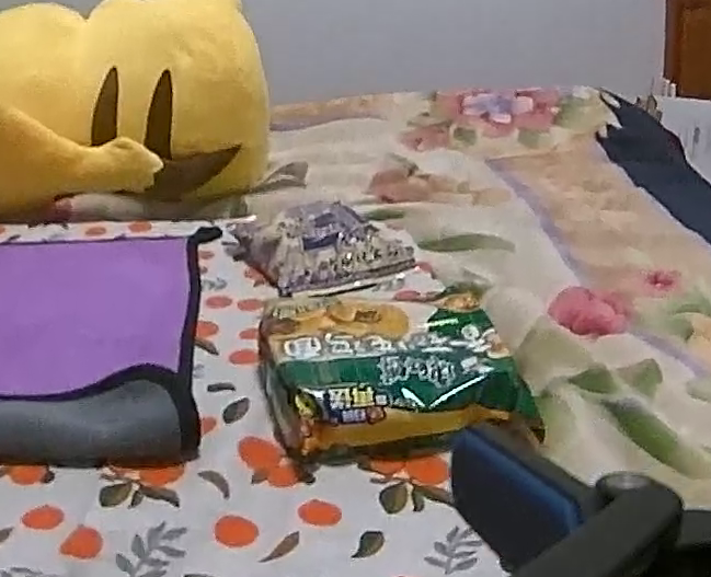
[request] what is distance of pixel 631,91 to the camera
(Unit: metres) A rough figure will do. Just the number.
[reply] 2.03
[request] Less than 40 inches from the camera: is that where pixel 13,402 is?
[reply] yep
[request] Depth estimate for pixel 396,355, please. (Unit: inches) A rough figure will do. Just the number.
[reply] 18
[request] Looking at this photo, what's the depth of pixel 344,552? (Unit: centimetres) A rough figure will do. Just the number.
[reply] 36
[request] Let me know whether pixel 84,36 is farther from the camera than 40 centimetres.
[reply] yep
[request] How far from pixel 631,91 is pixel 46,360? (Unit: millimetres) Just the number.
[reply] 1879
